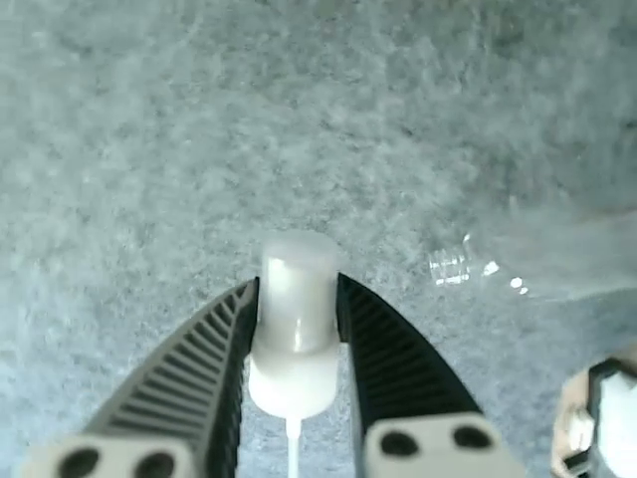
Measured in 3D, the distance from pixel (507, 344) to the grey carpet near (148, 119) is 22 cm.
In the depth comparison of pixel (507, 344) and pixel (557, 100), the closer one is pixel (557, 100).
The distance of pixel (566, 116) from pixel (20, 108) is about 27 cm.
